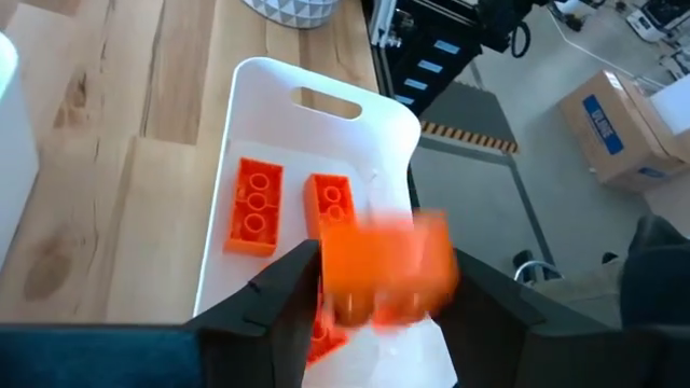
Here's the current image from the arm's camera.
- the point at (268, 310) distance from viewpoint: 0.2 feet
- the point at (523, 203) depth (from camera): 6.3 feet
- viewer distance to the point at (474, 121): 6.6 feet
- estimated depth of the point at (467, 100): 6.9 feet
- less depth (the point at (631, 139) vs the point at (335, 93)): the point at (335, 93)
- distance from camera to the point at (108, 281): 0.7 feet
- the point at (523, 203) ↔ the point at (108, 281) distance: 6.7 feet
